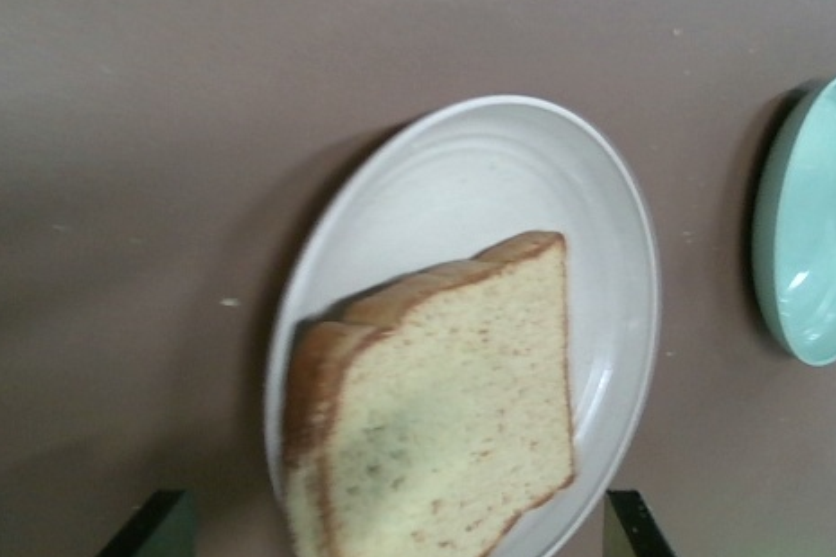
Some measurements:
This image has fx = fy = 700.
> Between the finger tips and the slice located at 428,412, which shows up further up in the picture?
The slice located at 428,412.
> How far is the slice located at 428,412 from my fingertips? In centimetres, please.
7 cm.
